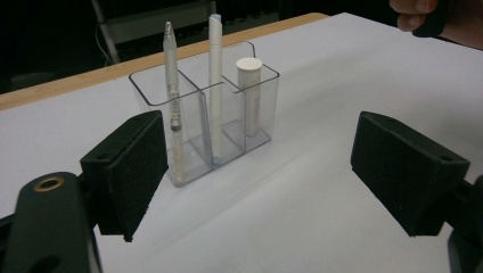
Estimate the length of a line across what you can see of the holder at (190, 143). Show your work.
True span ~ 11.2 cm
Opposite edges: (195, 56), (236, 156)
Span in pixels = sqrt((236 - 195)**2 + (156 - 56)**2) = 108 px
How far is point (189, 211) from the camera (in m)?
0.228
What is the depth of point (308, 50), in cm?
48.9
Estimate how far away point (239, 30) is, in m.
2.416
